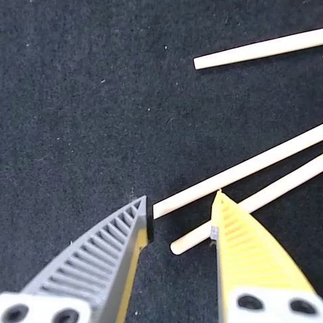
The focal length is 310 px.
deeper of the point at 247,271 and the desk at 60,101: desk at 60,101
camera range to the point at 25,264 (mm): 146
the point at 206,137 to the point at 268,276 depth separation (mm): 55
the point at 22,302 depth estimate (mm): 72
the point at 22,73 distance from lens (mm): 146
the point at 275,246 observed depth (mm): 85
